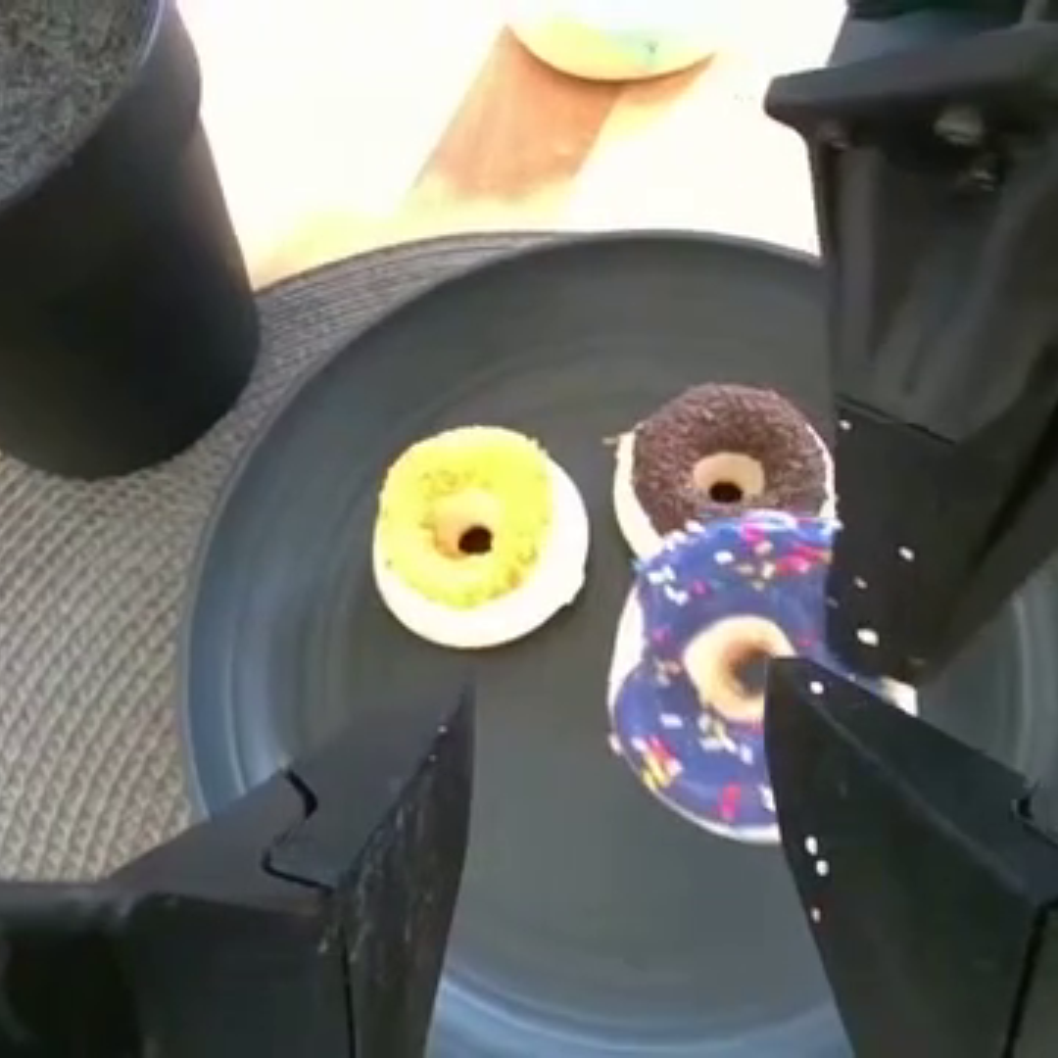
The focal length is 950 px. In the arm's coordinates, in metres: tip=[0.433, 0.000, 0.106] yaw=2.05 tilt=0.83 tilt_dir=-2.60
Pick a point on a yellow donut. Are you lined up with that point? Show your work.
Yellow donut: at (483, 527)
Going straight down, the gripper lands at: (600, 849)
Offset right in the image ~ -0.024 m
Offset up in the image ~ 0.070 m
Image right, in the arm's axes = (cos(yaw), sin(yaw)) = (cos(2.05), sin(2.05)) = (-0.461, 0.887)
Image up, in the arm's axes = (-sin(yaw), cos(yaw)) = (-0.887, -0.461)
Move = offset right * image right + offset up * image up = -0.024 * (-0.461, 0.887) + 0.070 * (-0.887, -0.461) = (-0.051, -0.054) m
Goal = tip + move = (0.433, 0.000) + (-0.051, -0.054) = (0.382, -0.054) m
Length of the move = sqrt((-0.051)**2 + (-0.054)**2) = 0.074 m
Lined up (within 0.02 m)? 0.074 >= 0.02, so no
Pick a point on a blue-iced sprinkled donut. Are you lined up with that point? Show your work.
Blue-iced sprinkled donut: at (724, 612)
Going straight down, the gripper lands at: (600, 849)
Offset right in the image ~ 0.021 m
Offset up in the image ~ 0.024 m
Image right, in the arm's axes = (cos(yaw), sin(yaw)) = (cos(2.05), sin(2.05)) = (-0.461, 0.887)
Image up, in the arm's axes = (-sin(yaw), cos(yaw)) = (-0.887, -0.461)
Move = offset right * image right + offset up * image up = 0.021 * (-0.461, 0.887) + 0.024 * (-0.887, -0.461) = (-0.031, 0.008) m
Goal = tip + move = (0.433, 0.000) + (-0.031, 0.008) = (0.402, 0.008) m
Length of the move = sqrt((-0.031)**2 + 0.008**2) = 0.032 m
Lined up (within 0.02 m)? 0.032 >= 0.02, so no
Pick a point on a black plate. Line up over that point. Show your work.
Black plate: at (633, 950)
Going straight down, the gripper lands at: (600, 849)
Offset right in the image ~ 0.006 m
Offset up in the image ~ -0.020 m
Image right, in the arm's axes = (cos(yaw), sin(yaw)) = (cos(2.05), sin(2.05)) = (-0.461, 0.887)
Image up, in the arm's axes = (-sin(yaw), cos(yaw)) = (-0.887, -0.461)
Move = offset right * image right + offset up * image up = 0.006 * (-0.461, 0.887) + (-0.020) * (-0.887, -0.461) = (0.015, 0.015) m
Goal = tip + move = (0.433, 0.000) + (0.015, 0.015) = (0.448, 0.015) m
Length of the move = sqrt(0.015**2 + 0.015**2) = 0.021 m
Already lined up (within 0.02 m)? 0.021 >= 0.02, so no
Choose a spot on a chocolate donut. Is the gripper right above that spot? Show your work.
Chocolate donut: at (730, 456)
Going straight down, the gripper lands at: (600, 849)
Offset right in the image ~ 0.033 m
Offset up in the image ~ 0.083 m
Image right, in the arm's axes = (cos(yaw), sin(yaw)) = (cos(2.05), sin(2.05)) = (-0.461, 0.887)
Image up, in the arm's axes = (-sin(yaw), cos(yaw)) = (-0.887, -0.461)
Move = offset right * image right + offset up * image up = 0.033 * (-0.461, 0.887) + 0.083 * (-0.887, -0.461) = (-0.089, -0.009) m
Goal = tip + move = (0.433, 0.000) + (-0.089, -0.009) = (0.344, -0.009) m
Length of the move = sqrt((-0.089)**2 + (-0.009)**2) = 0.089 m
Lined up (within 0.02 m)? 0.089 >= 0.02, so no
